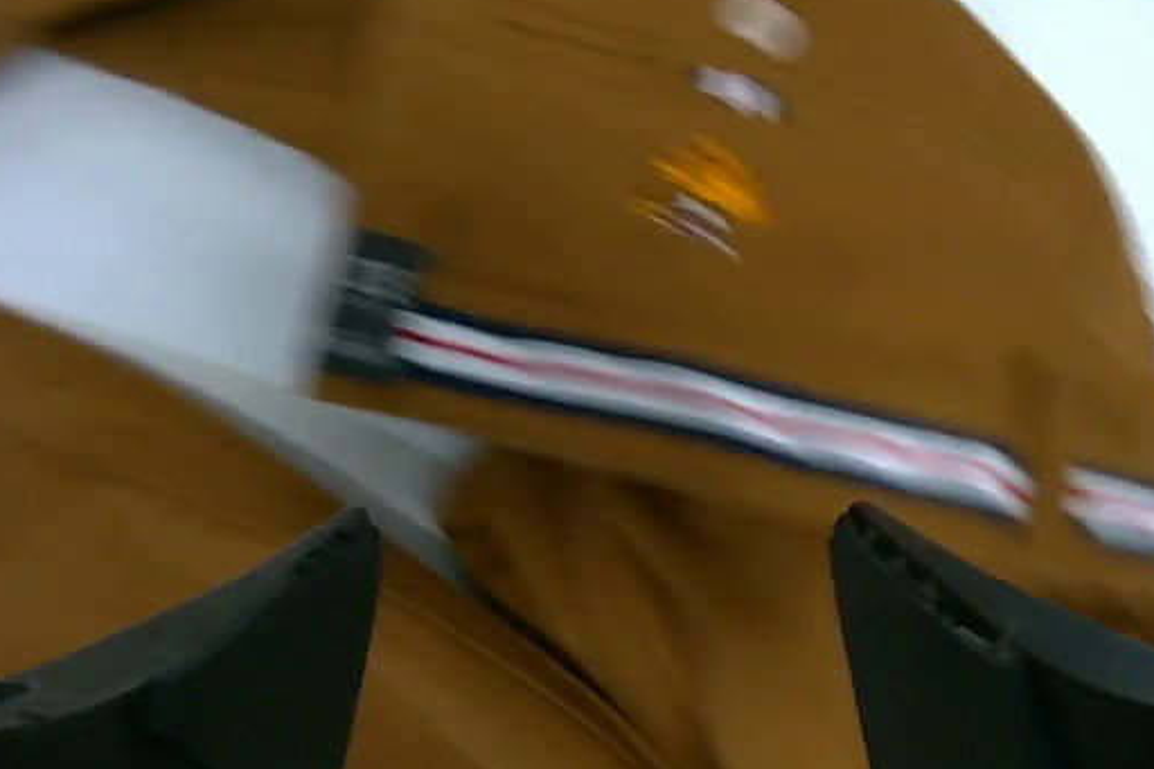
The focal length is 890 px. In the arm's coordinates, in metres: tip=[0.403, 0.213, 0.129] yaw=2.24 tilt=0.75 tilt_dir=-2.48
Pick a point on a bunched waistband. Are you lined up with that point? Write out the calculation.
Bunched waistband: at (735, 404)
Going straight down, the gripper lands at: (600, 454)
Error right in the image ~ 0.034 m
Error up in the image ~ 0.013 m
Image right, in the arm's axes = (cos(yaw), sin(yaw)) = (cos(2.24), sin(2.24)) = (-0.620, 0.784)
Image up, in the arm's axes = (-sin(yaw), cos(yaw)) = (-0.784, -0.620)
Move = error right * image right + error up * image up = 0.034 * (-0.620, 0.784) + 0.013 * (-0.784, -0.620) = (-0.031, 0.019) m
Target = tip + move = (0.403, 0.213) + (-0.031, 0.019) = (0.372, 0.232) m
Length of the move = sqrt((-0.031)**2 + 0.019**2) = 0.036 m
Lined up (within 0.02 m)? 0.036 >= 0.02, so no
